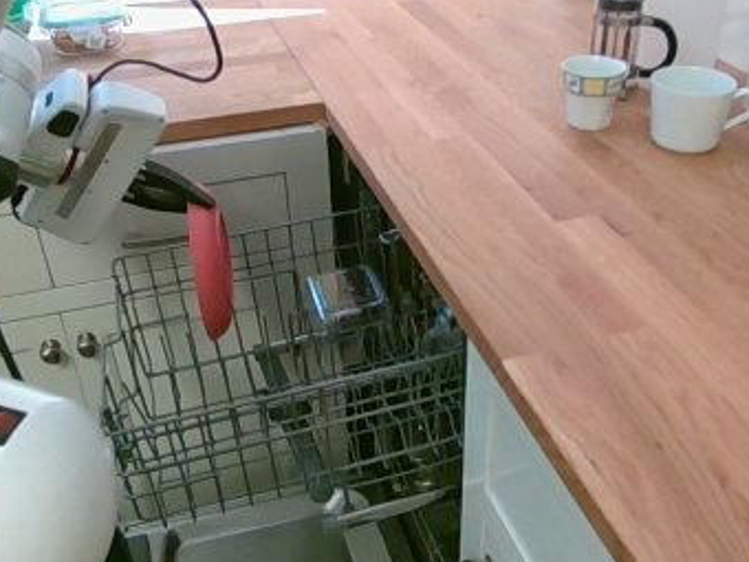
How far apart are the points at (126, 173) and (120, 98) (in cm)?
8.9
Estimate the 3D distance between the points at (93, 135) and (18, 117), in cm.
12.6
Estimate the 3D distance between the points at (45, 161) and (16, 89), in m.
0.117
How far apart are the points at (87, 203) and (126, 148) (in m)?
0.089
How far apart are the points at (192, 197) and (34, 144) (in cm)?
19.1
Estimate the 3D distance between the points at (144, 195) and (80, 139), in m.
0.110
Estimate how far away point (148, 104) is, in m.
0.890
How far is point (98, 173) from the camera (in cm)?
91.5
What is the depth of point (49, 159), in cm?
86.1
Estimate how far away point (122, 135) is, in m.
0.888
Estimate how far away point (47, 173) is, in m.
0.868
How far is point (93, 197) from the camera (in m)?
0.936
